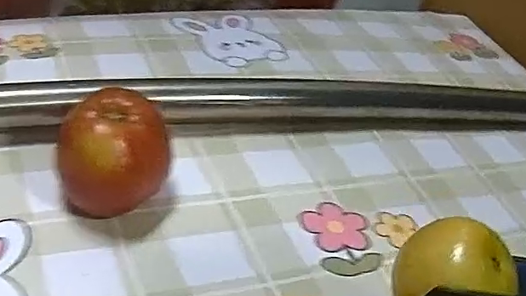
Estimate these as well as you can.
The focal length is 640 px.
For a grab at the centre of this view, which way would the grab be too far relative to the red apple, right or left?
right
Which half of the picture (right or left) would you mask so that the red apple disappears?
left
